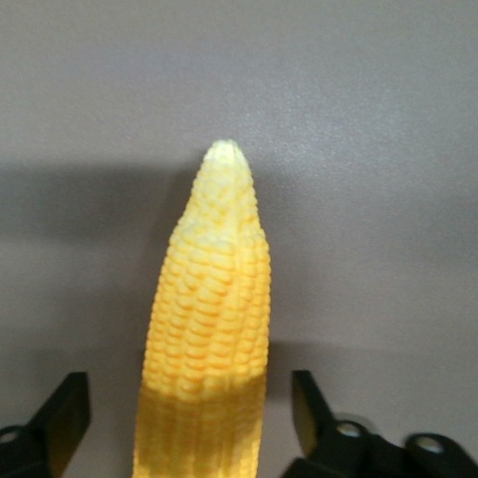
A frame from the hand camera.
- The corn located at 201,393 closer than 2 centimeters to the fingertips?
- Nope.
